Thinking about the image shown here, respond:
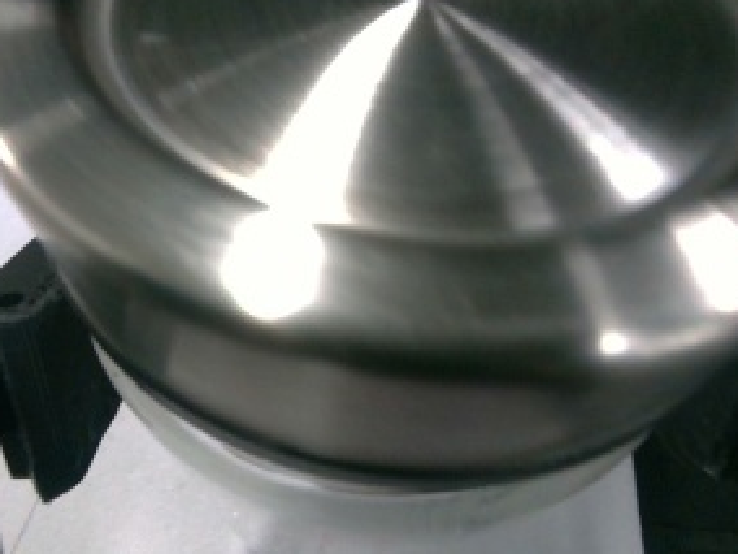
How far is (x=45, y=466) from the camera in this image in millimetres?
77

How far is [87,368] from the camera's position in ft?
0.27

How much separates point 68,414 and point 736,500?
0.23 metres

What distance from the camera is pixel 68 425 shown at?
78mm

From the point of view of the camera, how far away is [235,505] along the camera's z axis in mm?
183

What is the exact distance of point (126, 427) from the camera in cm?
19.0

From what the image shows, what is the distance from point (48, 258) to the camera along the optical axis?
0.08 m

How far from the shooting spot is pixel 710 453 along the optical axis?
0.274 feet

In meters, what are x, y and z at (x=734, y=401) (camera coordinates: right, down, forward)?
(0.049, 0.017, 0.079)

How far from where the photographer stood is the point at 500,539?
194mm

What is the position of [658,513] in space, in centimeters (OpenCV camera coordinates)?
(10.4, 8.5, 20.9)

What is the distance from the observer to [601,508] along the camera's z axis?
0.680ft

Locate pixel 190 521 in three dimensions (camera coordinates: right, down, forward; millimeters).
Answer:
(-58, 79, 177)
